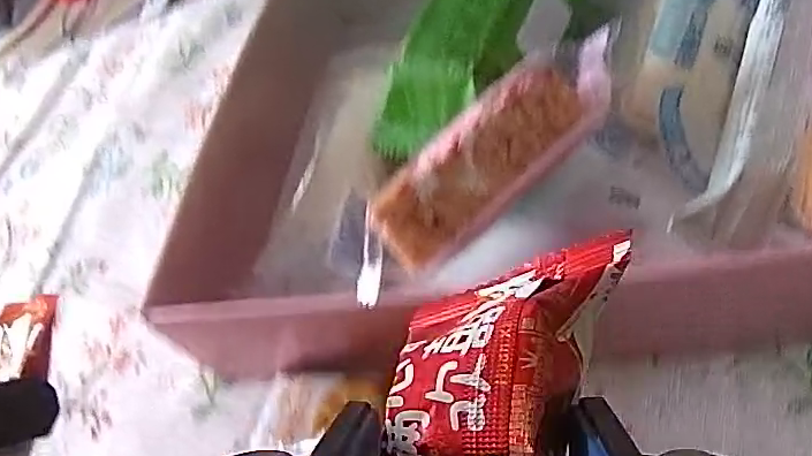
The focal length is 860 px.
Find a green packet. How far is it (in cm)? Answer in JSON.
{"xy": [465, 30], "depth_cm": 29.0}
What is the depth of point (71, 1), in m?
1.47
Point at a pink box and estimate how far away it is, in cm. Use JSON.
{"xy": [707, 299], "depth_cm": 21.5}
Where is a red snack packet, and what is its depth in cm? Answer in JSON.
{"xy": [496, 409], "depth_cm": 12.6}
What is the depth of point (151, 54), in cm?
46.9
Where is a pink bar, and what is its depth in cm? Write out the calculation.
Location: (490, 168)
Edges: (387, 248), (574, 80)
Size in pixels = √((574 - 387)² + (248 - 80)²) = 251 px
Real size ≈ 7.3 cm
Depth = focal length · real size / size in pixels = 860 · 7.3 / 251 = 25.0 cm
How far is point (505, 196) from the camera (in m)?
0.25
